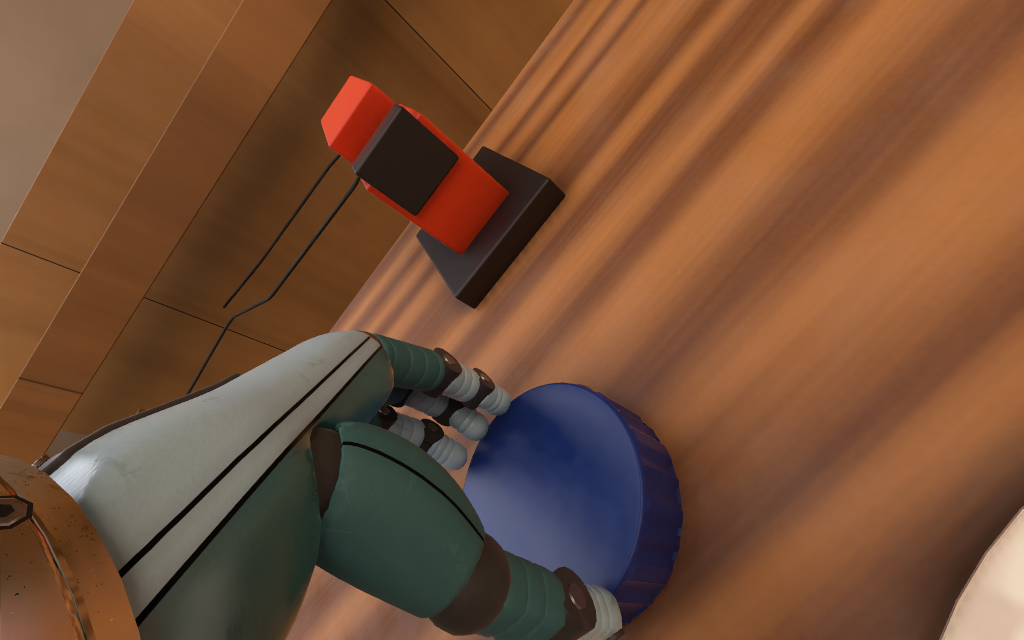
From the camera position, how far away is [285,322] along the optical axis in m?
1.198

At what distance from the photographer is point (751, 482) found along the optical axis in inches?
5.02

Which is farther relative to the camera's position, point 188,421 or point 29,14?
point 29,14

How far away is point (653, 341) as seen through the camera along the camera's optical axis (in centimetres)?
17.2

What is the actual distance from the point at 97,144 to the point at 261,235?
1.082 feet

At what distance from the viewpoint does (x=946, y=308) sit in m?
0.114

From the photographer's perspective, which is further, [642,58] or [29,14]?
[29,14]

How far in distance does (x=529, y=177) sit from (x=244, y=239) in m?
1.049

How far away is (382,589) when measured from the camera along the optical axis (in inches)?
2.91

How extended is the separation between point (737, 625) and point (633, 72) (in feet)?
0.934

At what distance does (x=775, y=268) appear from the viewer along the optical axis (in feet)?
0.494

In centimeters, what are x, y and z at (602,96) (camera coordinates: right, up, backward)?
(6.0, 14.8, -28.0)

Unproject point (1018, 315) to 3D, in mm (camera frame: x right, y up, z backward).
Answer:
(125, 1, -104)

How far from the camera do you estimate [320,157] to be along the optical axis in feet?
3.388

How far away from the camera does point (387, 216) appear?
1.165m

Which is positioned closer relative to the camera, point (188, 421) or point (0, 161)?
point (188, 421)

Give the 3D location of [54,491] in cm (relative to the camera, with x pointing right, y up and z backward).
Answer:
(-4.8, -1.8, -4.4)

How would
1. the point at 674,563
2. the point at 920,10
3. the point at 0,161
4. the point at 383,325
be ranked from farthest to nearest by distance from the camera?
the point at 0,161
the point at 383,325
the point at 920,10
the point at 674,563

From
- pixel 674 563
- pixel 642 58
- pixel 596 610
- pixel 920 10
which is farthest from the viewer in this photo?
pixel 642 58

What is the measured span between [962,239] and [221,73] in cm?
97.4

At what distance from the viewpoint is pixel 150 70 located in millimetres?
842

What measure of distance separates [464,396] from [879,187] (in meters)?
0.158

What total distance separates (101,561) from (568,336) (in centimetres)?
17.9
